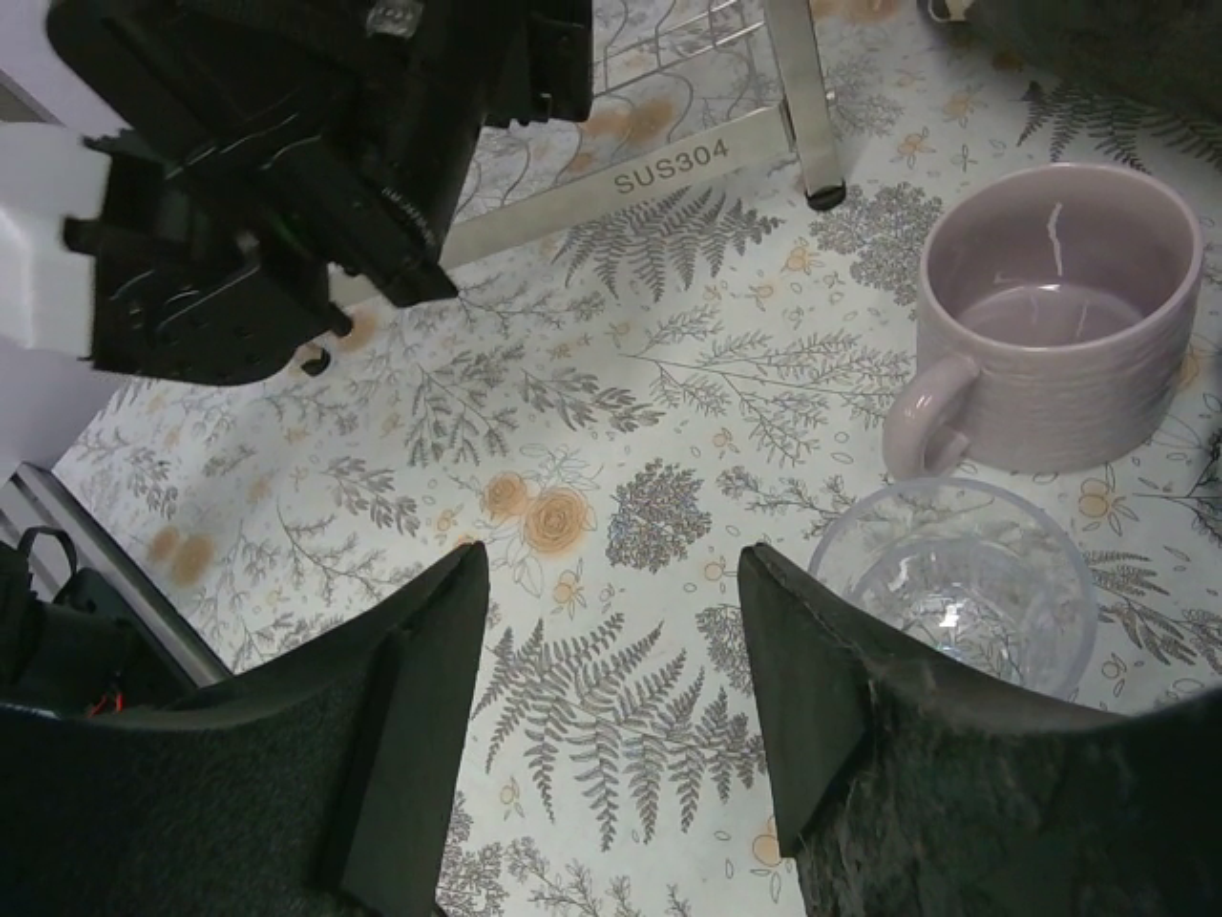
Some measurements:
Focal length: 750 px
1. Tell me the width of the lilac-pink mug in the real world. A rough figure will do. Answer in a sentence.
I'd say 0.09 m.
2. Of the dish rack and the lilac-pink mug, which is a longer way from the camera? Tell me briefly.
Looks like the dish rack.
